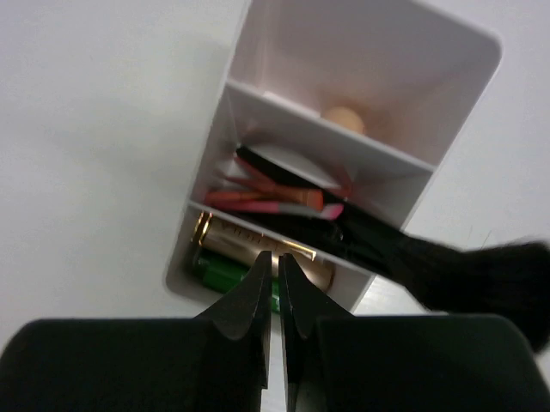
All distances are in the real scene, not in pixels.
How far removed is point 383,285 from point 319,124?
0.159 metres

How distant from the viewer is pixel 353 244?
15.2cm

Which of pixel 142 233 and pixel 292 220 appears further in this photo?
pixel 142 233

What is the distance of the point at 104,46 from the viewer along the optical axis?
23.7 centimetres

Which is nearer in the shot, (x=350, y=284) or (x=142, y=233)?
(x=350, y=284)

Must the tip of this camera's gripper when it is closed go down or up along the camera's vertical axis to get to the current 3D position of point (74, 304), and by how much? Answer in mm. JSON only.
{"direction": "down", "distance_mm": 43}

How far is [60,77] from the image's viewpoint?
0.766 feet

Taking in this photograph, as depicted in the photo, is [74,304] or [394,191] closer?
[394,191]

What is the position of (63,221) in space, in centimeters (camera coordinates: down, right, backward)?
(0.7, -15.1, -23.1)

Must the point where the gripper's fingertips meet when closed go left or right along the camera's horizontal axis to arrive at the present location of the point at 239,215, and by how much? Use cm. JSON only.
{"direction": "left", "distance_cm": 2.0}

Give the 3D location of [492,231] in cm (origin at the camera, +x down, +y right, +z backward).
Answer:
(1.7, 16.6, -26.2)

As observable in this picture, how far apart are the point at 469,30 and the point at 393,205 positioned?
78 mm

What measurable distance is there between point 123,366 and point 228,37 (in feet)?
0.846

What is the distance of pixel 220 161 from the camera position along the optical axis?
19.3cm

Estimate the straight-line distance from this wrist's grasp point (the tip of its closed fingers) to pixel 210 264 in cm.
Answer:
7.2

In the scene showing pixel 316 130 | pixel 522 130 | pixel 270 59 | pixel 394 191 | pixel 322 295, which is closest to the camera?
pixel 322 295

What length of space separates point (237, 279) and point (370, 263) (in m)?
0.089

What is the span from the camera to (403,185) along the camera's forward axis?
0.161 m

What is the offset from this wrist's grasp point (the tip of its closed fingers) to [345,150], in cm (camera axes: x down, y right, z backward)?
(-5.0, 3.3, -1.2)

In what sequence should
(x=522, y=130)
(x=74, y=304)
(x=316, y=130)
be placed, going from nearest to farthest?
(x=316, y=130) → (x=74, y=304) → (x=522, y=130)

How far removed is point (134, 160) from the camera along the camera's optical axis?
237 millimetres

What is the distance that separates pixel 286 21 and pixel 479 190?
0.200 meters

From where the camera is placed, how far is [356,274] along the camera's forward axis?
0.173 metres

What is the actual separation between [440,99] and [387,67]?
0.097 feet

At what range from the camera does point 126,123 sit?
0.778ft

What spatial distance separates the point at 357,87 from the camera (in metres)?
0.192

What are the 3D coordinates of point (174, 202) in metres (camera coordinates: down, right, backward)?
(-0.006, -0.076, -0.239)
